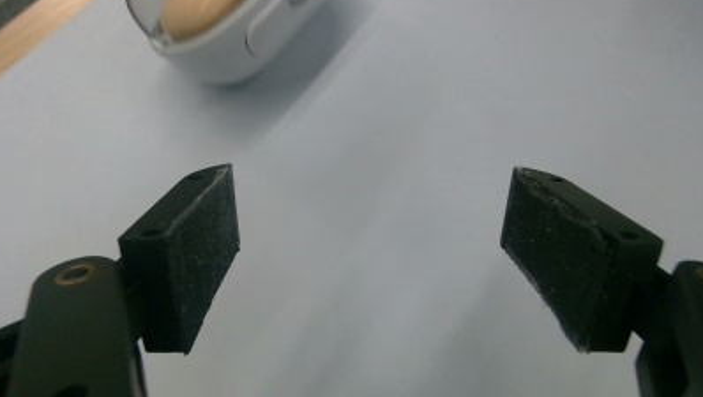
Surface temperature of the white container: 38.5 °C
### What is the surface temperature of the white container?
38.5 °C

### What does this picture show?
Two black gripper fingers are held open above a pale grey surface, with part of a white container holding something tan at the top edge.

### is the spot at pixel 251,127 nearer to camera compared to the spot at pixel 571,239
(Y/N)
N.

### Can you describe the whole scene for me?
A gripper's two dark, worn-looking fingers reach in from the left and right over a plain, light grey surface, with nothing between them. Near the top left, a rounded white container with a smooth tan item inside is partly cut off by the edge of the view. A strip of wood-like brown shows in the top left corner.

